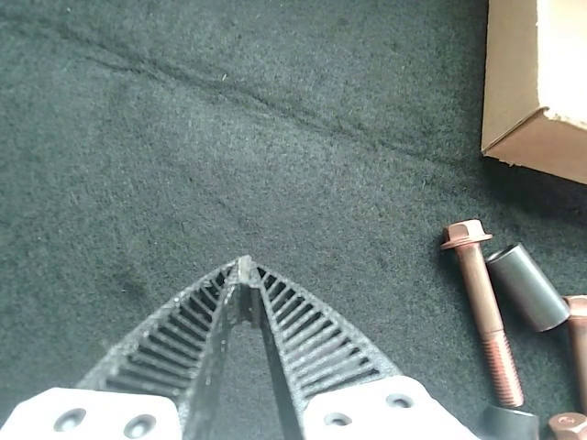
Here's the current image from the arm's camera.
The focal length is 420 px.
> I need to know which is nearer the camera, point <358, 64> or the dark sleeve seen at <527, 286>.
The dark sleeve seen at <527, 286>, by the look of it.
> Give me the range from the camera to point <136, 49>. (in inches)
About 7.1 inches from the camera.
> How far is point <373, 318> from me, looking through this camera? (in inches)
Approximately 6.4 inches.
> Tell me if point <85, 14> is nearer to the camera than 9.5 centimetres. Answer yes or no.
no
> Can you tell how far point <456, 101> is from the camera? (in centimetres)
It's 20.5 centimetres away.
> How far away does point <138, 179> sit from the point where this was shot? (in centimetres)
16.3 centimetres or so.
